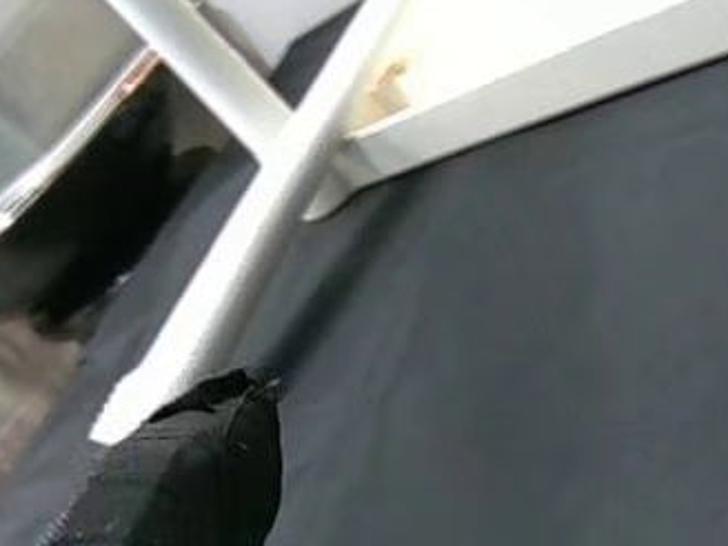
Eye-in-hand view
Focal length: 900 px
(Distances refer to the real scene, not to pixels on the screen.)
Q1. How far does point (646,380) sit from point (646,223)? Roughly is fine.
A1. 0.08 m

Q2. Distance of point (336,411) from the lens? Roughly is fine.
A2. 0.41 m

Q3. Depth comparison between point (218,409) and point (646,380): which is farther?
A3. point (646,380)

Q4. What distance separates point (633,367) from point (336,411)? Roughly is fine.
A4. 0.16 m

